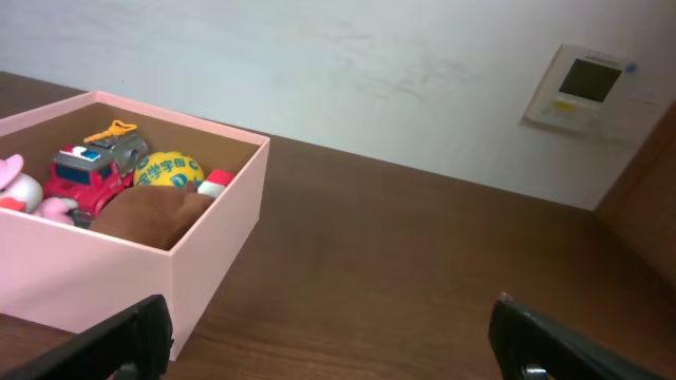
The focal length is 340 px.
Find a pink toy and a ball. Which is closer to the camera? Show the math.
Pink toy: at (19, 188), depth ≈ 23.4 cm
Ball: at (167, 169), depth ≈ 32.5 cm
Depths: 23.4 < 32.5
Closer: pink toy
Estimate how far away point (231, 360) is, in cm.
25.0
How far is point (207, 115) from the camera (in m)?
0.613
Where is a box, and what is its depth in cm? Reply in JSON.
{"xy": [76, 272], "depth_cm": 20.3}
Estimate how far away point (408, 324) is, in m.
0.319
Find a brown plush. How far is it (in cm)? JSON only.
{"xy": [151, 214], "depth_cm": 25.3}
